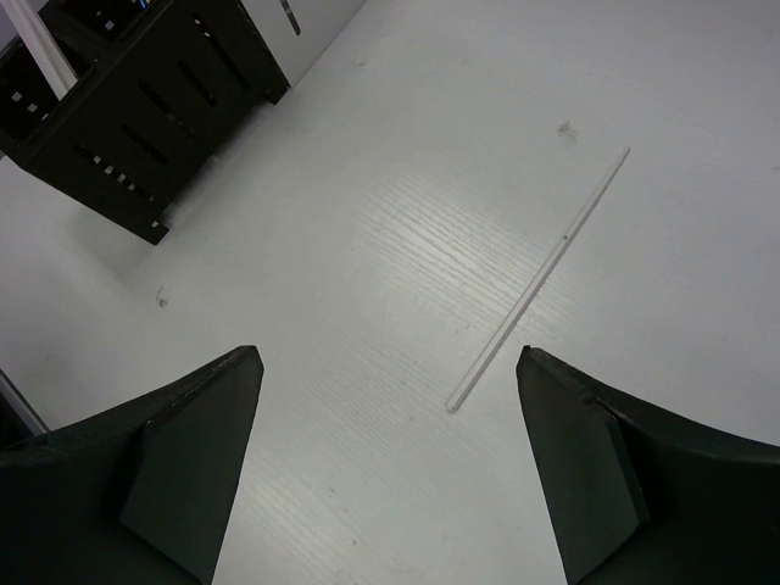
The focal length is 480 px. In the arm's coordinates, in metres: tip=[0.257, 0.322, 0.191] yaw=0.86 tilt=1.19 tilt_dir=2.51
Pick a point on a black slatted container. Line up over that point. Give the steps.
Black slatted container: pixel (172, 72)
Where the gripper would land: (448, 410)
Offset right in the picture ≈ -0.179 m
Offset up in the picture ≈ 0.232 m
Picture right, in the arm's axes = (cos(yaw), sin(yaw)) = (cos(0.86), sin(0.86)) = (0.652, 0.758)
Picture up, in the arm's axes = (-sin(yaw), cos(yaw)) = (-0.758, 0.652)
Move = offset right × picture right + offset up × picture up = -0.179 × (0.652, 0.758) + 0.232 × (-0.758, 0.652) = (-0.293, 0.016) m
Target = tip + move = (0.257, 0.322) + (-0.293, 0.016) = (-0.036, 0.338) m
Distance to move = √((-0.293)² + 0.016²) = 0.293 m
Lined up before moving (within 0.02 m)? 0.293 ≥ 0.02, so no
